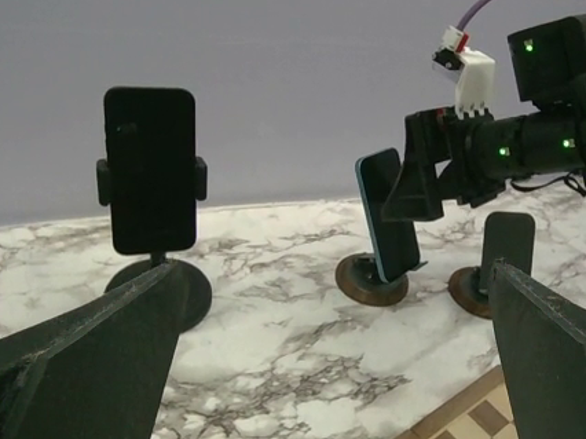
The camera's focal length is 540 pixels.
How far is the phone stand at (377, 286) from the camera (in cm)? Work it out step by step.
Actual size ≈ 9.3 cm
Edges: (338, 263), (401, 300)
Size in pixels = sqrt((401 - 338)^2 + (300 - 263)^2) = 73 px
Depth = focal length * actual size / size in pixels = 540 * 9.3 / 73 = 68.8 cm
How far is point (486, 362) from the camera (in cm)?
60.6
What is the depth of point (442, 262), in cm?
74.5
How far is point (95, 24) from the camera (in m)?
0.572
